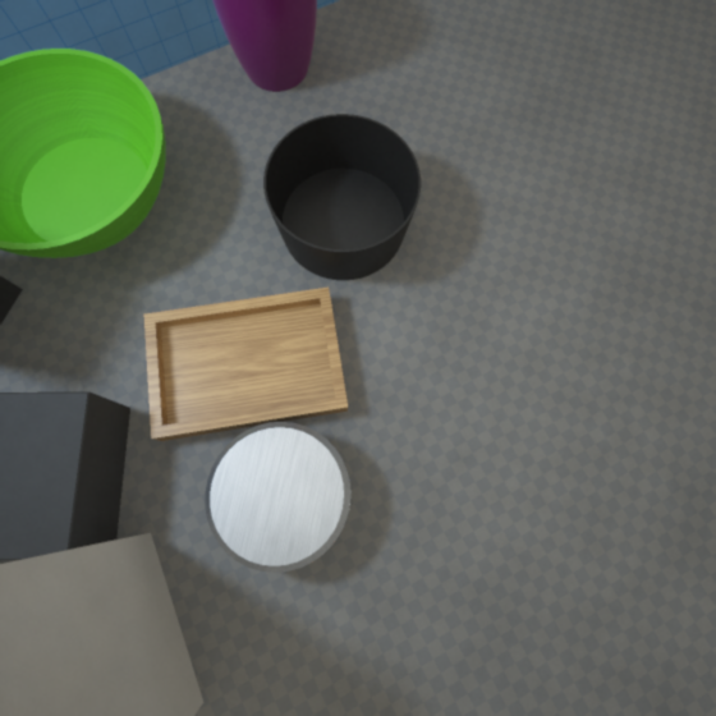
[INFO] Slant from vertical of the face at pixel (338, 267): 5 deg
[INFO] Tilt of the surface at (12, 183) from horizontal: 55 deg
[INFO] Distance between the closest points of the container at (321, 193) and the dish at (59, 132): 6.6 cm
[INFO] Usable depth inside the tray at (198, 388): 1.1 cm
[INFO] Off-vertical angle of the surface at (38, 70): 14 deg
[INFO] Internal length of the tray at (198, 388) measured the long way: 11.0 cm
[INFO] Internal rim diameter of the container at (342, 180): 9.8 cm
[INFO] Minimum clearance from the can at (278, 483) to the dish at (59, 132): 15.0 cm
